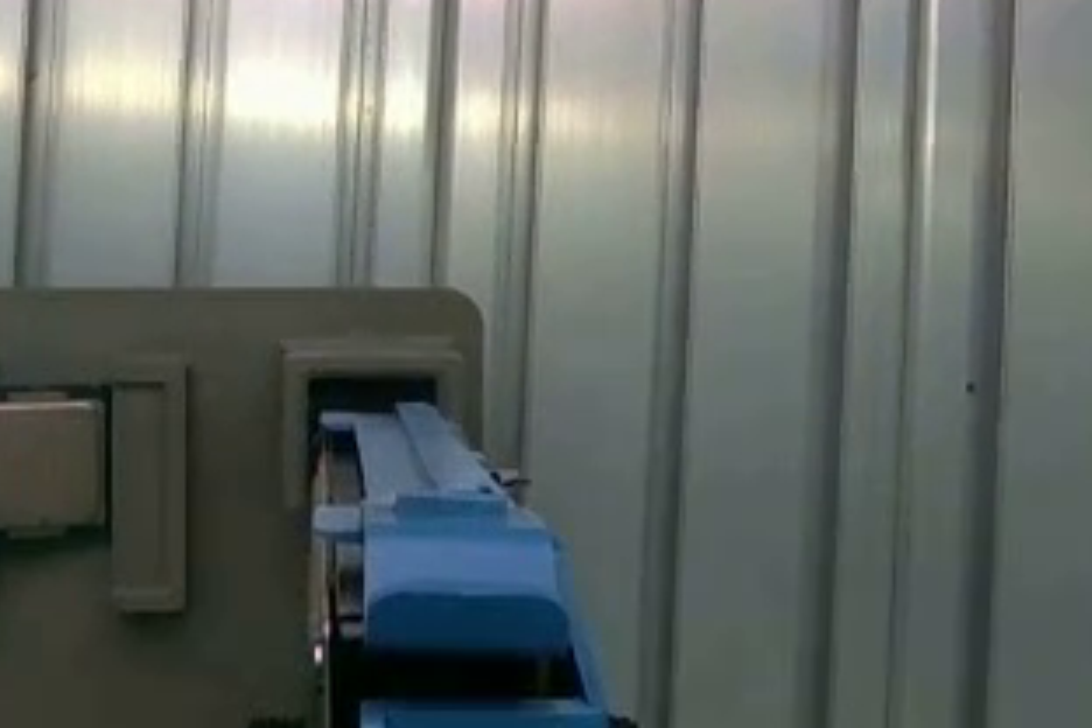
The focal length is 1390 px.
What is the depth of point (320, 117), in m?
0.35
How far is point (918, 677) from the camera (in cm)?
34.7
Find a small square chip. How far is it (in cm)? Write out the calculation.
Location: (33, 460)
Edge pixels: (36, 393), (36, 537)
Apparent size = 537 − 393 = 144 px
Real size ≈ 3.4 cm
Depth = focal length × real size ÷ apparent size = 1390 × 3.4 ÷ 144 = 32.8 cm
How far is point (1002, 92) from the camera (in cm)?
35.4
